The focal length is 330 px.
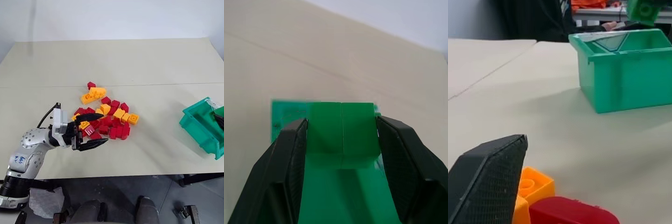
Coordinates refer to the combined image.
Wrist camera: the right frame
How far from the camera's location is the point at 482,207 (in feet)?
0.234

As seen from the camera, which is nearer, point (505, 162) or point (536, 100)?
point (505, 162)

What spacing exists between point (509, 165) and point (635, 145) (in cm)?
25.3

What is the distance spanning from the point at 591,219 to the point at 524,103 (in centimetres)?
26.9

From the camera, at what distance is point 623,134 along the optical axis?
35.2 centimetres

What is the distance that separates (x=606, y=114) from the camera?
15.80 inches

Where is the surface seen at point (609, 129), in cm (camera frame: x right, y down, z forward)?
(5.6, 2.0, 36.5)

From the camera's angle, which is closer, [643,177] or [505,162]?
[505,162]

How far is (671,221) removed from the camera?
0.221 metres

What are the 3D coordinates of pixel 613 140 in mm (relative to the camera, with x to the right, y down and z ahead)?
(57, 31, 339)

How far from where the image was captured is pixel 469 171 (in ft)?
0.241

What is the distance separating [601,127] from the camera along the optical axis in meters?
0.370

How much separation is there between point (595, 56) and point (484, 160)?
0.313m

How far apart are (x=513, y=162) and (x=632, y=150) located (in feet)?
0.785

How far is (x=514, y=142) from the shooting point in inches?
3.82

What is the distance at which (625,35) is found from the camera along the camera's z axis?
18.61 inches

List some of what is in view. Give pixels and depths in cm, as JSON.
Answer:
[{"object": "bin", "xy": [640, 80], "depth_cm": 39.2}, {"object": "held block", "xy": [641, 4], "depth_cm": 35.5}]

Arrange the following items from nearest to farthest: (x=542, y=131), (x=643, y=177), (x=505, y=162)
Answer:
1. (x=505, y=162)
2. (x=643, y=177)
3. (x=542, y=131)
